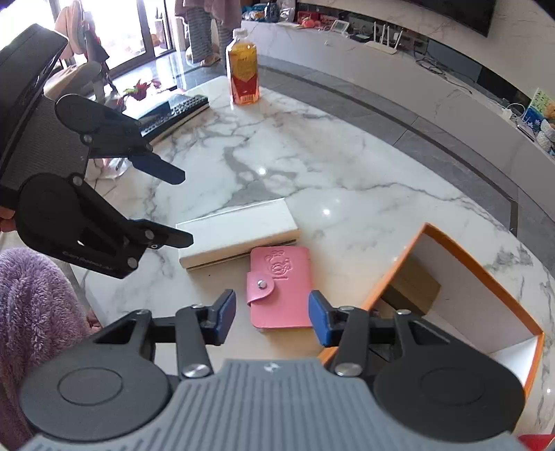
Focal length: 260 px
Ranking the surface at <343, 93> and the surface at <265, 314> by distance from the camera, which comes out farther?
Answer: The surface at <343, 93>
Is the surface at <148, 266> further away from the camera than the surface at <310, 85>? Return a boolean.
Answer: False
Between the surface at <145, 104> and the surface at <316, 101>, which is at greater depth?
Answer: The surface at <316, 101>
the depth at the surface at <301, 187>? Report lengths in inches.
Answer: 16.2 inches
